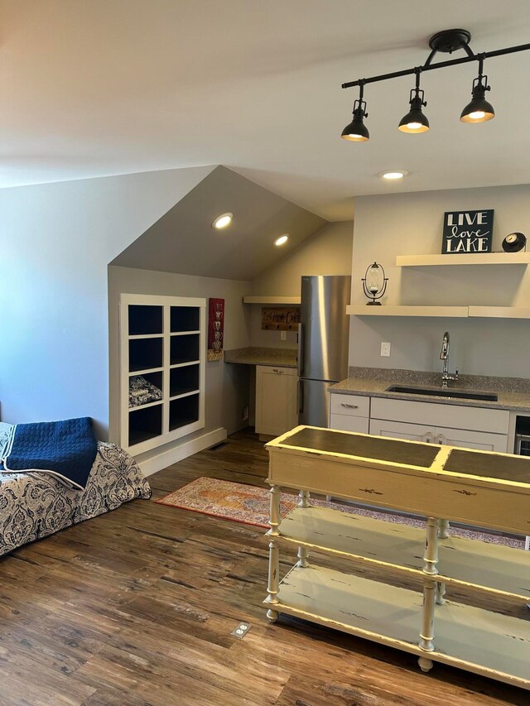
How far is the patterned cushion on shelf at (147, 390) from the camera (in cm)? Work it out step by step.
Edges: (142, 375), (142, 405)
Actual size ≈ 26.2 cm
Apparent size = 405 − 375 = 30 px
Focal length ≈ 490 px
Depth = focal length × actual size / apparent size = 490 × 26.2 / 30 = 427.9 cm
